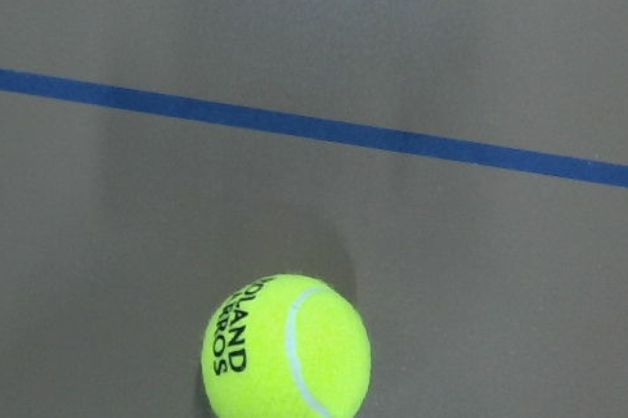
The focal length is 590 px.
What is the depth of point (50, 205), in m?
0.278
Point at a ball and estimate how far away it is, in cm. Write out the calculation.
Position in the image: (286, 350)
Edge pixels: (201, 363), (369, 363)
Size in pixels = 369 − 201 = 168 px
Actual size ≈ 6.6 cm
Depth = focal length × actual size ÷ size in pixels = 590 × 6.6 ÷ 168 = 23.2 cm
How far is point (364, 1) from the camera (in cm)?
27.8
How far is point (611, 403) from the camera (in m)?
0.282
